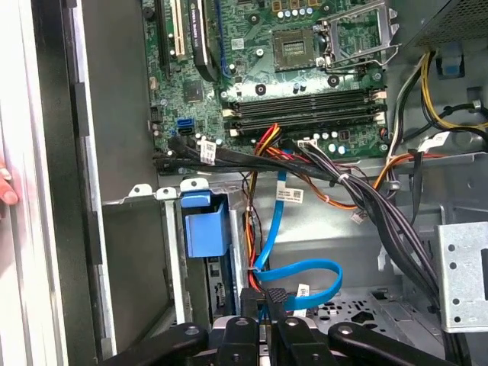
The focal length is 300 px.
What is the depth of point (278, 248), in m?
0.334
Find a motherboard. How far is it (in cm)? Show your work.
Pixel: (238, 68)
Opposite edges: (148, 79), (383, 79)
Size in pixels = 383 - 148 = 235 px
Actual size ≈ 24.4 cm
Depth = focal length · actual size / size in pixels = 300 · 24.4 / 235 = 31.1 cm
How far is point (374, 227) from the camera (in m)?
0.324
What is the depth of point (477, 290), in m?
0.164
